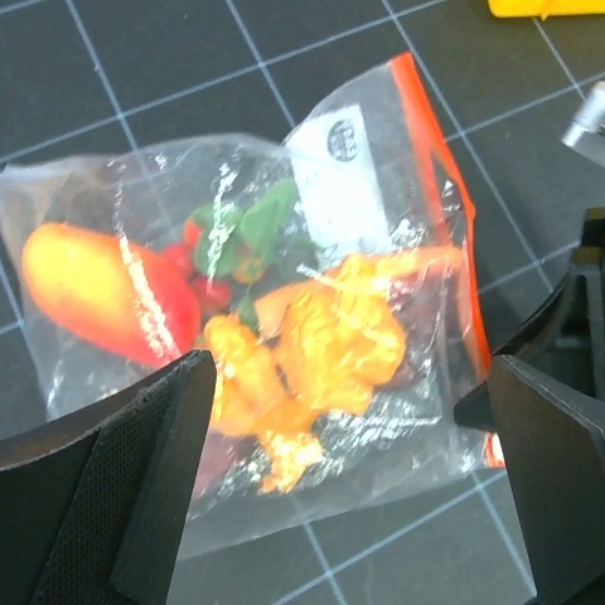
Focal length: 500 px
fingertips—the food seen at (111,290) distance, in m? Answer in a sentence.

The distance separating the food seen at (111,290) from the fingertips is 0.183 metres.

